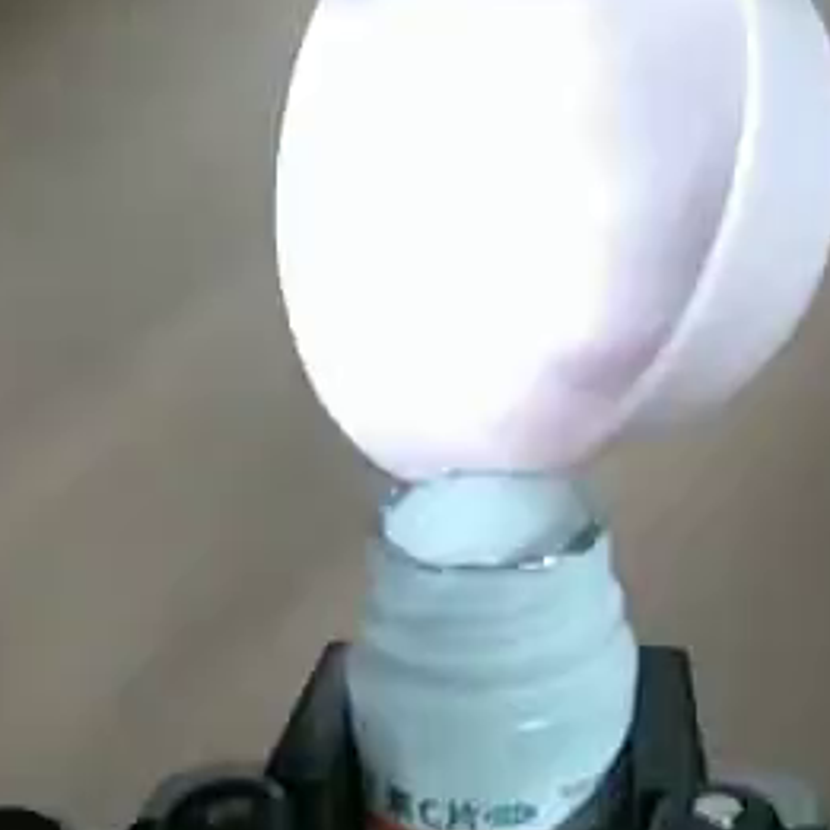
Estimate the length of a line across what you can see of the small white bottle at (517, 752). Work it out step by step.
Real span ≈ 2.7 cm
Edges: (360, 752), (621, 752)
Apparent span = 621 − 360 = 261 px
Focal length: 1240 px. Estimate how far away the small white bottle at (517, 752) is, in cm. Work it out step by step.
Distance = focal length × real span ÷ apparent span = 1240 × 2.7 ÷ 261 = 12.8 cm
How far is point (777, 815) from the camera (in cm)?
10.9
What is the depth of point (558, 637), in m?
0.12
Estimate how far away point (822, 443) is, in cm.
44.4
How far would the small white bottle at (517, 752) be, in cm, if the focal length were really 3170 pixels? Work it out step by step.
Distance = focal length × real span ÷ apparent span = 3170 × 2.7 ÷ 261 = 32.8 cm
